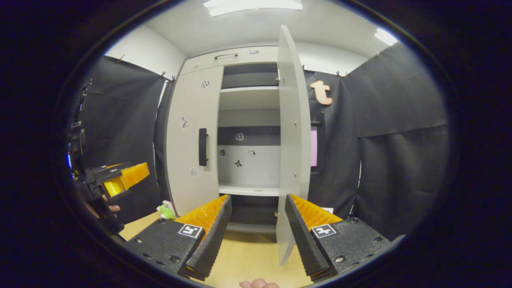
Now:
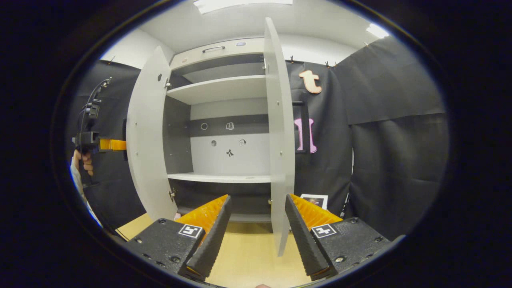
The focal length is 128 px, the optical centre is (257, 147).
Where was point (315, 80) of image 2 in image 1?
[326, 90]
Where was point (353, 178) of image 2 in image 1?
[359, 191]
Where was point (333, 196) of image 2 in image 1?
[338, 208]
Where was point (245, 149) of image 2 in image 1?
[253, 161]
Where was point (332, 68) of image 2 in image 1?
[343, 78]
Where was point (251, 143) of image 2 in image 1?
[260, 154]
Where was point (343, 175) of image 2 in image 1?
[349, 188]
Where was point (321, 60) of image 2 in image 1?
[332, 69]
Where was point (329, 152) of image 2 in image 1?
[337, 165]
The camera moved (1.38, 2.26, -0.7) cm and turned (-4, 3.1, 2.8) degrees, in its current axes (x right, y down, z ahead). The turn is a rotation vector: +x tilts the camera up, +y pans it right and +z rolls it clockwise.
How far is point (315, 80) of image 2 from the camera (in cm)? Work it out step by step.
Same point in image 1: (326, 90)
Lens distortion: too large to triangulate
Estimated depth ~ 94.0 cm
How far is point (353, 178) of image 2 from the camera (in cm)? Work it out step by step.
Same point in image 1: (359, 191)
Lens distortion: too large to triangulate
Estimated depth ~ 91.0 cm
